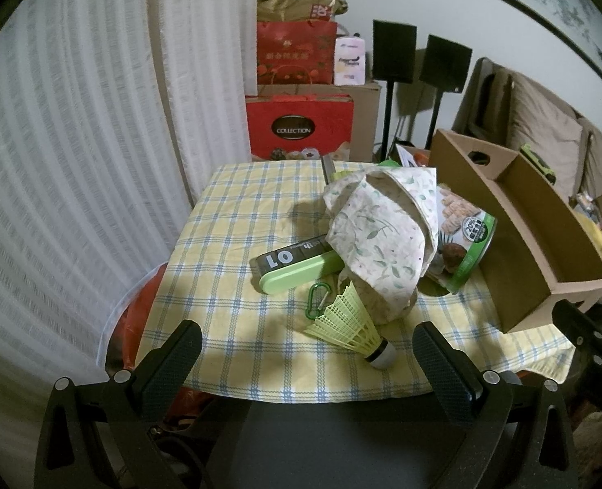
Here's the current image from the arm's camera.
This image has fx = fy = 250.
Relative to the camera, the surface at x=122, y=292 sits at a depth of 16.2 inches.
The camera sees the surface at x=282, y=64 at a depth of 23.1 inches.
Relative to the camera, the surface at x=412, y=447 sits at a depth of 5.9 inches.
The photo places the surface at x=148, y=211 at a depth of 16.4 inches.
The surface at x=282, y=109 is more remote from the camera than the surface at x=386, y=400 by 16.2 inches.
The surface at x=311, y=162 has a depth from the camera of 17.7 inches.
